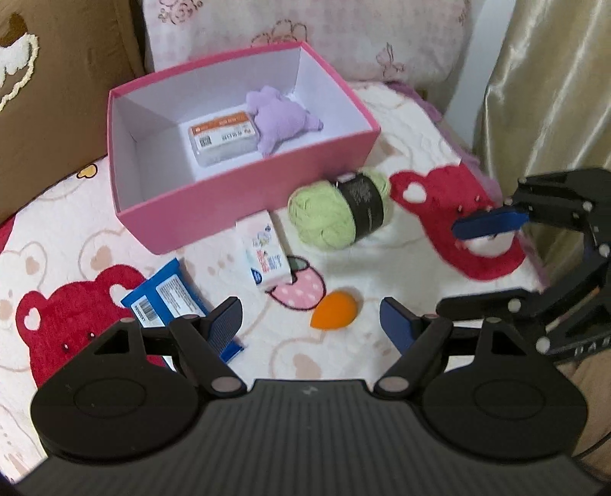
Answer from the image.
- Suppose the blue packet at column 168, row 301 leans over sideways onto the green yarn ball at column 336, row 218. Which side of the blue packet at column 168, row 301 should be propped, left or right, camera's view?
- right
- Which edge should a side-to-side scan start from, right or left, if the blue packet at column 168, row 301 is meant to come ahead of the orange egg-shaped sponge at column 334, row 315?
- left
